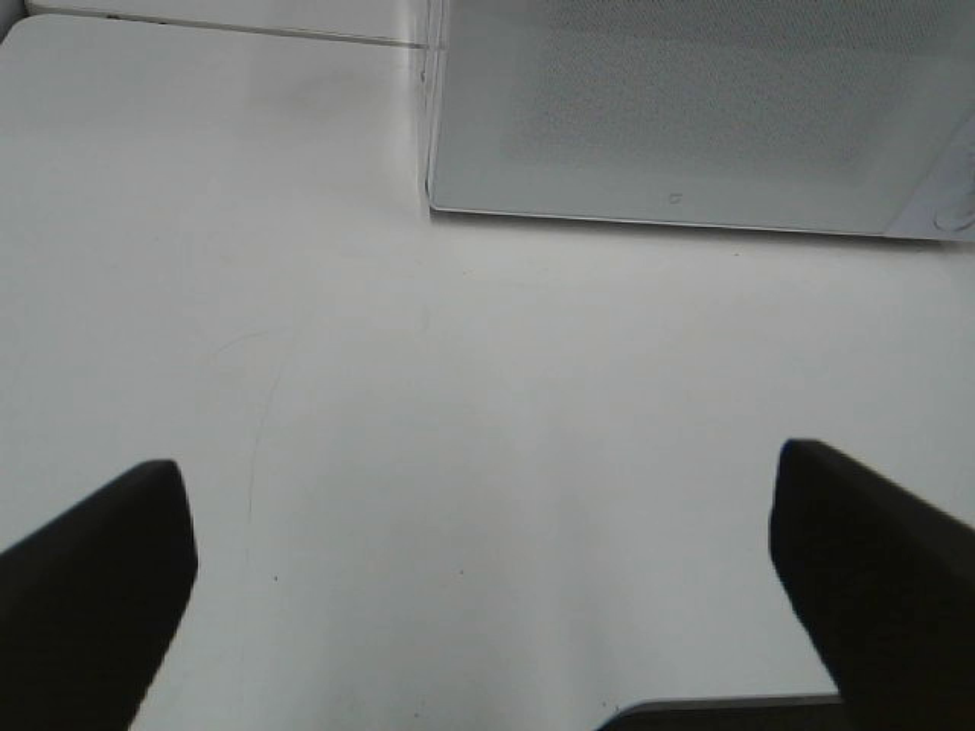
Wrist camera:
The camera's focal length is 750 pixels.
> From the fingertips, how far forward (along the gripper axis) is the microwave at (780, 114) (m)?
approx. 0.392 m
> by how far is the microwave above or below the gripper axis in the wrist cam image
Give it in m.
0.031 m up
> How far left or right should I steer the arm to line up with the microwave (m)?
0.193 m right
